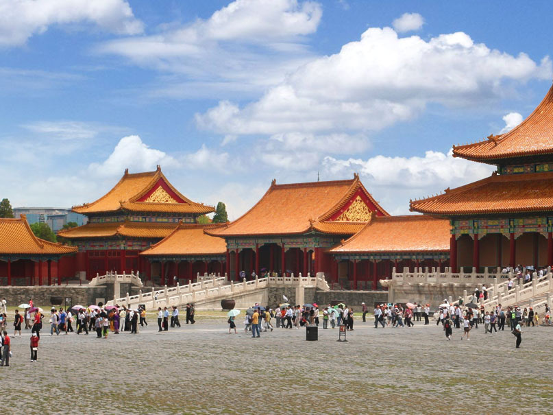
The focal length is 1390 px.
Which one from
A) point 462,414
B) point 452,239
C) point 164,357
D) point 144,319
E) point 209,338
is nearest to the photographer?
point 462,414

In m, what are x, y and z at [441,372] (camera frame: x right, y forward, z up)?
(4.65, 38.92, -4.63)

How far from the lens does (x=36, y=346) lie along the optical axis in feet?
140

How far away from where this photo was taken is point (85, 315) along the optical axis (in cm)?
5840

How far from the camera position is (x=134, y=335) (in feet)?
187

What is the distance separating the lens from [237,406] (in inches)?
1238

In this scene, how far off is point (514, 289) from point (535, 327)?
5.53m

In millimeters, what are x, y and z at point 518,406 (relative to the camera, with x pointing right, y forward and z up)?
(5464, 31143, -4494)

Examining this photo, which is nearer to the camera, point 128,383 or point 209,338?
point 128,383

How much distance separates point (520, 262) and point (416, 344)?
84.3 feet

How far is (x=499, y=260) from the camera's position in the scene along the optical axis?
245 feet

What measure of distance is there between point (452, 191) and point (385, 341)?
27647 millimetres

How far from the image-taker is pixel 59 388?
34963 mm

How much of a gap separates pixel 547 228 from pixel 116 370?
35.6m

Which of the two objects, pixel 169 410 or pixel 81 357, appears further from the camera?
pixel 81 357

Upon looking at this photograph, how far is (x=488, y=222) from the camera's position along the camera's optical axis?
242ft

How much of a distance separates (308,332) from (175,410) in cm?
2234

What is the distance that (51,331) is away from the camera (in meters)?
58.6

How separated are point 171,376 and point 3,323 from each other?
420 inches

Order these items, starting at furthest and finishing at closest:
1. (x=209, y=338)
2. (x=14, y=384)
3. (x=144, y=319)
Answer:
(x=144, y=319)
(x=209, y=338)
(x=14, y=384)

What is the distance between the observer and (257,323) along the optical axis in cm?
5467

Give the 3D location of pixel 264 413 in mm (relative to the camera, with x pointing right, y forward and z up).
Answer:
(-250, 30315, -4478)

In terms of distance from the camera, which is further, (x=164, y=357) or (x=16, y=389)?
(x=164, y=357)
